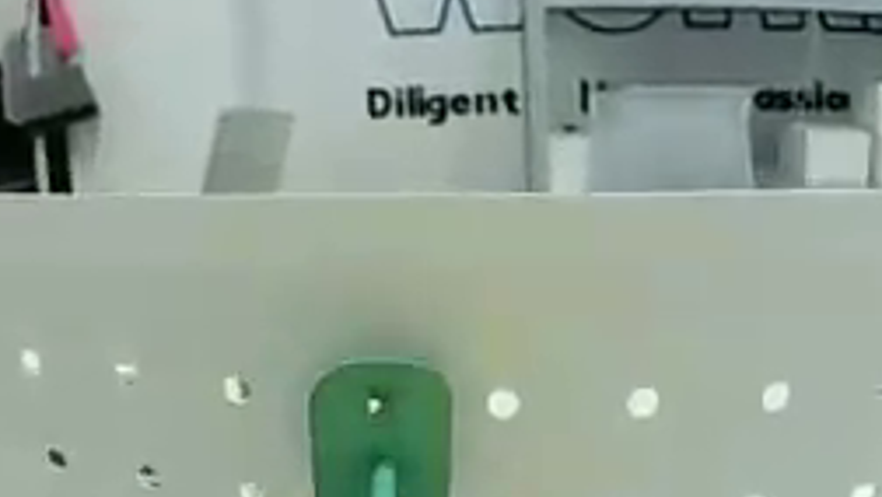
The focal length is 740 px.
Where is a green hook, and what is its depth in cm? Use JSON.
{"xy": [379, 435], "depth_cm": 12.5}
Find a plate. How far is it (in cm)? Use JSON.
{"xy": [862, 463], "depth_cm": 11.9}
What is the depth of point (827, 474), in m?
0.120
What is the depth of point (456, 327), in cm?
12.9
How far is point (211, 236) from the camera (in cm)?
13.5
